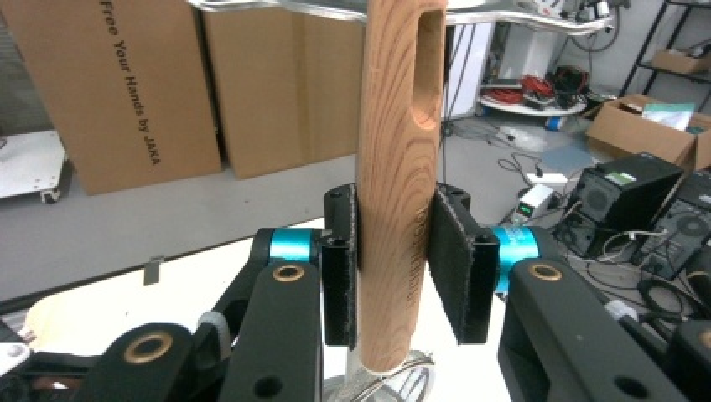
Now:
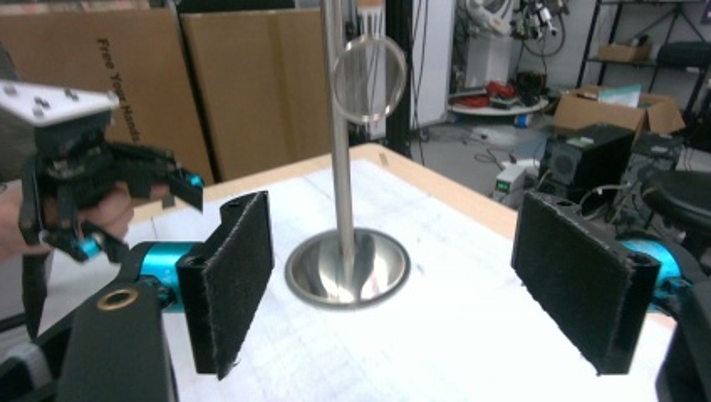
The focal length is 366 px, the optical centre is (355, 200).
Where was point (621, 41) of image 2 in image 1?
[681, 46]
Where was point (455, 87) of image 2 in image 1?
[488, 77]
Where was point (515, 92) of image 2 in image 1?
[552, 91]
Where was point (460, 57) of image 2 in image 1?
[498, 42]
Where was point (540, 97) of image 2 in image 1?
[578, 99]
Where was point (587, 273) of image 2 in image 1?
on the gripper
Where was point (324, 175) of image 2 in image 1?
hidden
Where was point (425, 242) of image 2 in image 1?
out of view
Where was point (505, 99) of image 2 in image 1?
[540, 98]
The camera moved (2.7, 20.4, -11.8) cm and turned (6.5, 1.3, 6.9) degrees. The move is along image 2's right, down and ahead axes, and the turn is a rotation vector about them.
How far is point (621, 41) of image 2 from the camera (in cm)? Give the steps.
In image 1: (681, 46)
Lens distortion: small
Without the rotation = (681, 46) rotated by (-6.5, -1.3, -6.9) degrees = (635, 61)
Shift in y = 61 - 41 = 20 px
Pixels from centre = 61 - 200 = -139 px
Depth = (focal length * move down - pixels from centre * move ahead) / shift = (366 * 20.4 - (-139) * (-11.8)) / 20 = (7466.4 - 1640.2) / 20 = 5826.2 / 20 = 291.3 cm
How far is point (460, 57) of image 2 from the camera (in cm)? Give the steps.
In image 1: (498, 42)
Lens distortion: small
Without the rotation = (498, 42) rotated by (-6.5, -1.3, -6.9) degrees = (466, 76)
Shift in y = 76 - 57 = 19 px
Pixels from centre = 76 - 200 = -124 px
Depth = (focal length * move down - pixels from centre * move ahead) / shift = (366 * 20.4 - (-124) * (-11.8)) / 19 = (7466.4 - 1463.2) / 19 = 6003.2 / 19 = 316.0 cm
